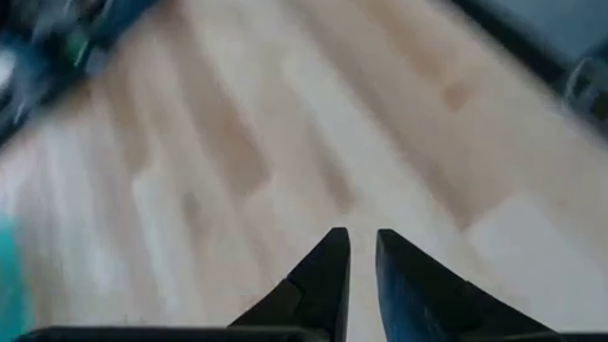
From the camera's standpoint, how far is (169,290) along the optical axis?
0.331 metres

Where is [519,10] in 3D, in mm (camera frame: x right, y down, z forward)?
(148, -110, 268)

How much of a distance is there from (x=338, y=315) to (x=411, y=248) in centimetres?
3.0

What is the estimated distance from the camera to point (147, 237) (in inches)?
14.29

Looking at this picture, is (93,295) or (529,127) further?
(93,295)

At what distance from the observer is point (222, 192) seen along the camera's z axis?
1.112ft

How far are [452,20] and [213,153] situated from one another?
0.221 meters

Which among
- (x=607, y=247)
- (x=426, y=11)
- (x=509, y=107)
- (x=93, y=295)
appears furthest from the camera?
(x=93, y=295)

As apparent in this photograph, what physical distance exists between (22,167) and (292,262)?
1.318ft

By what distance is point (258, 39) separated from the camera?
1.256ft

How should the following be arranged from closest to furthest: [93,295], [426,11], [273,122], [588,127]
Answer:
1. [588,127]
2. [426,11]
3. [273,122]
4. [93,295]

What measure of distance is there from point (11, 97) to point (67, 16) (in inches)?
5.15

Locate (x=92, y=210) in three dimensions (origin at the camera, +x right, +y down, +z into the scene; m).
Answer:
(-0.212, 0.040, 0.413)

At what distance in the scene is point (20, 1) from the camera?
466mm

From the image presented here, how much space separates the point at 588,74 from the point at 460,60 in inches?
3.77

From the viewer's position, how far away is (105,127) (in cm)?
45.0

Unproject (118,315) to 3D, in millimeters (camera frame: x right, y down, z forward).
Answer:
(-159, 124, 348)

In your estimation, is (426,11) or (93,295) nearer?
(426,11)

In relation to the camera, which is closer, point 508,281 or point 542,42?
point 508,281

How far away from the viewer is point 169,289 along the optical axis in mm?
331

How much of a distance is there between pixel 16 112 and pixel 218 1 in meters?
0.299

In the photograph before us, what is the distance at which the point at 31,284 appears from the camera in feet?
1.371

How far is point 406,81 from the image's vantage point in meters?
0.291
